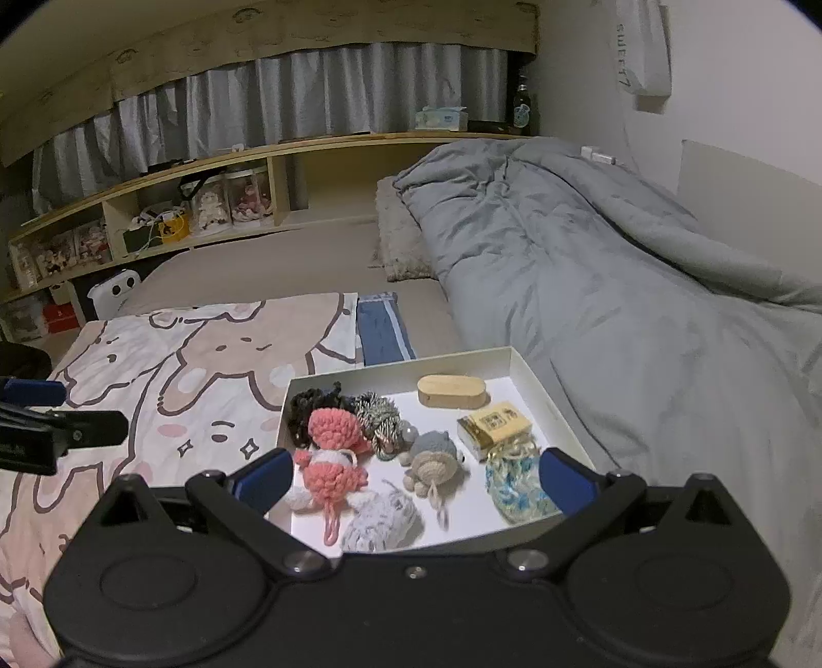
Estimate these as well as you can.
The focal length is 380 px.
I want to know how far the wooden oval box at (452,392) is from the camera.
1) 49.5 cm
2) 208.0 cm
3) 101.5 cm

1

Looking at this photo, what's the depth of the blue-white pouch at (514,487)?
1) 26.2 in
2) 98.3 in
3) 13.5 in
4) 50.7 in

3

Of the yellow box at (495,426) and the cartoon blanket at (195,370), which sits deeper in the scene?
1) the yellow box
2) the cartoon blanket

2

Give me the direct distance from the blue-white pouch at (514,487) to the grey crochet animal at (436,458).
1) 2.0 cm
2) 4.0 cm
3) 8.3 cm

3

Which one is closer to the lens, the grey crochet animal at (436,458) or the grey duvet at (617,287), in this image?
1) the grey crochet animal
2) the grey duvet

1

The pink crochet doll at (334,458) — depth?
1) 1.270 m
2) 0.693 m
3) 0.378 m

3

